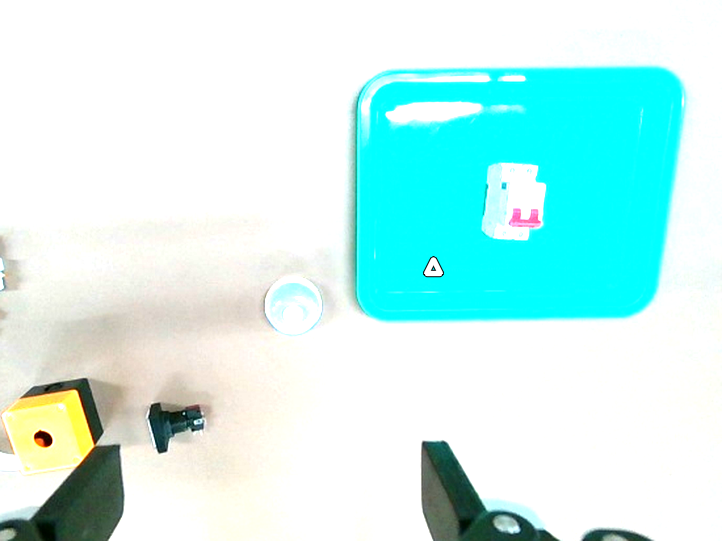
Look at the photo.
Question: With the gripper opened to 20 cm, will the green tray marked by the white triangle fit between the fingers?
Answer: no

